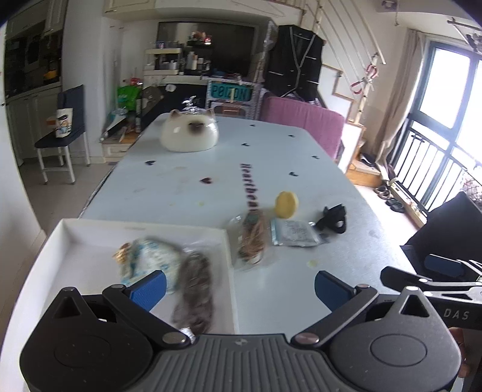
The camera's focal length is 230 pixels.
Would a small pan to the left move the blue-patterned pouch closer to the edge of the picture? No.
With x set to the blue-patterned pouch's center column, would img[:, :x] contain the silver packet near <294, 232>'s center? No.
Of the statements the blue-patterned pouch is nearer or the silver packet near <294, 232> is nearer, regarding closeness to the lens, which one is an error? The silver packet is nearer.
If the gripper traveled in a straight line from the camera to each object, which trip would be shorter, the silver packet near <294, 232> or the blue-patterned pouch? The blue-patterned pouch.
